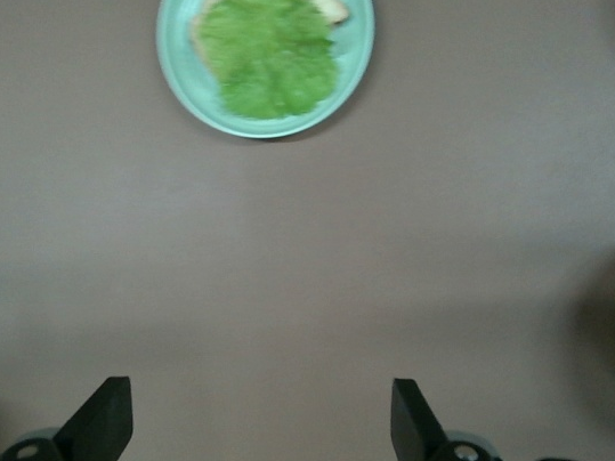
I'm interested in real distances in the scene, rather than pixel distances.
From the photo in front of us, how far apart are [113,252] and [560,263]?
441 mm

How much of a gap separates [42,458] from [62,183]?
418mm

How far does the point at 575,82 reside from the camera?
417 millimetres

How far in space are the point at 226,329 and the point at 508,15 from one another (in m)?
0.404

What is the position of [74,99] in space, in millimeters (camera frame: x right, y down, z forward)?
(-242, -136, 449)

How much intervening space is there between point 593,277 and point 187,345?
39.8 cm

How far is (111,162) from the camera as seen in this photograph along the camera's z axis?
0.449m

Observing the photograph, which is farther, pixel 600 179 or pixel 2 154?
pixel 2 154

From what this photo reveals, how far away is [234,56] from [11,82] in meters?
0.250

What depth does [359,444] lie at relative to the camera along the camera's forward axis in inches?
17.30

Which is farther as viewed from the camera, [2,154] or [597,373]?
[2,154]

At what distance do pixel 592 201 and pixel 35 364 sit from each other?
1.924 ft

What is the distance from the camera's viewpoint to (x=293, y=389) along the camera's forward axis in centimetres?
44.2

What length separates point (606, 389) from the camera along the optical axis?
42.3 cm

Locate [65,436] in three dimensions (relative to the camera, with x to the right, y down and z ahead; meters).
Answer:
(-0.064, 0.054, 0.112)

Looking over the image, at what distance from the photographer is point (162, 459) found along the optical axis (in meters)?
0.453

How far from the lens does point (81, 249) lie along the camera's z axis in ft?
1.490

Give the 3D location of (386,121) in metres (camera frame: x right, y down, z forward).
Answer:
(0.075, -0.104, 0.429)

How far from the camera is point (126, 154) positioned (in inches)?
17.63

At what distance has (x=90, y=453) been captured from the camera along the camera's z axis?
0.385 ft
